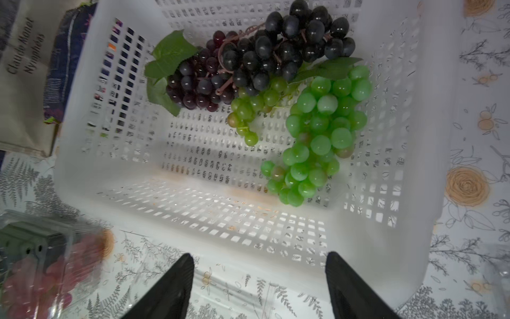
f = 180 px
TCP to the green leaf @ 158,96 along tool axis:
0.21 m
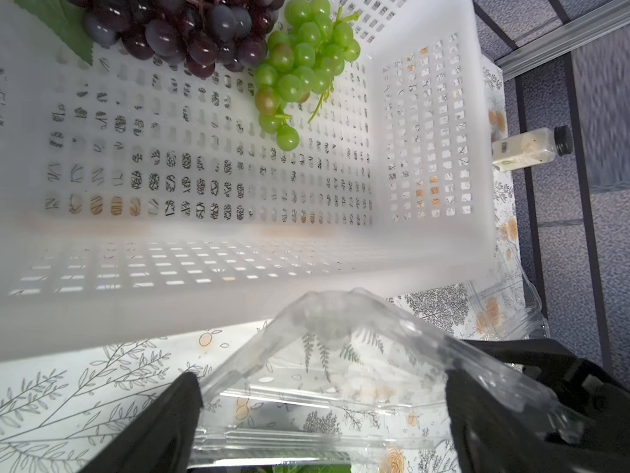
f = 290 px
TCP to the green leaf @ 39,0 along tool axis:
0.11 m
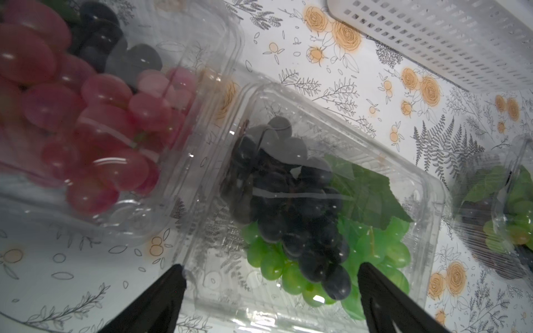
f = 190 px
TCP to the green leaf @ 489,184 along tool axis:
0.13 m
